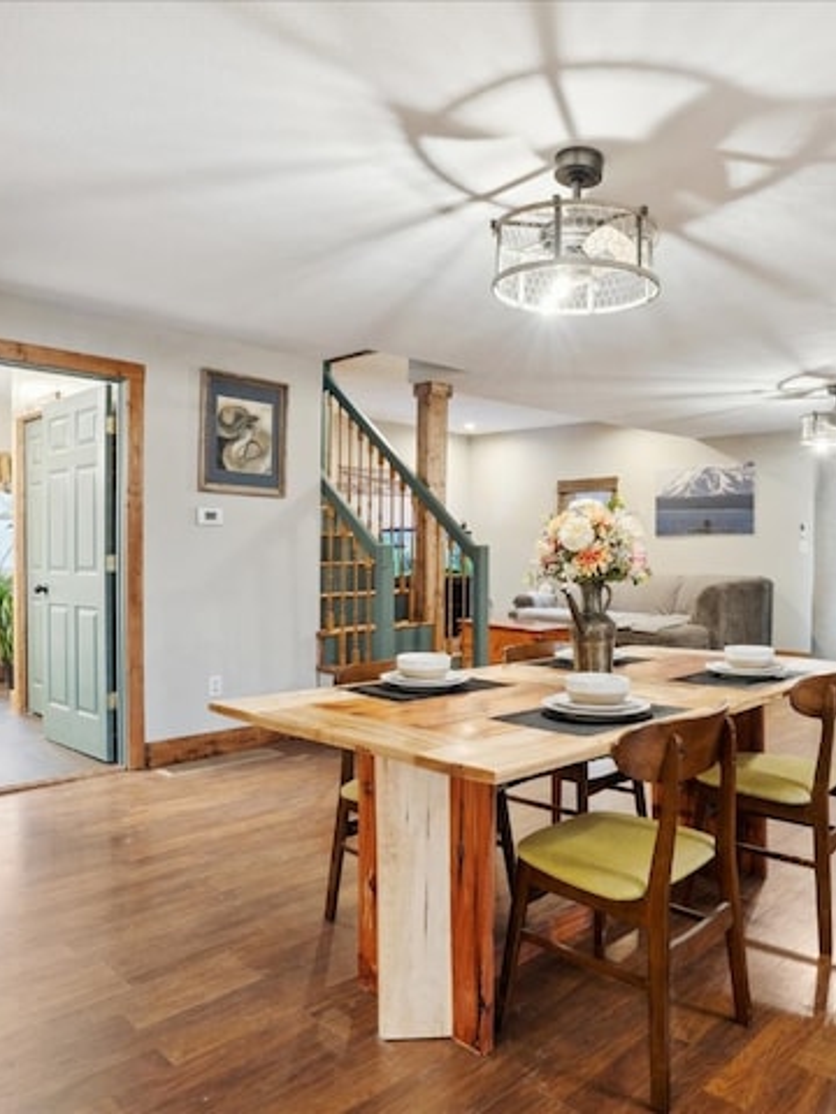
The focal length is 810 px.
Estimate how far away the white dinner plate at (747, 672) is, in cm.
269.1
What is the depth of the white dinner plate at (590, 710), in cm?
206.2
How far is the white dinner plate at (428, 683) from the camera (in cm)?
243.4
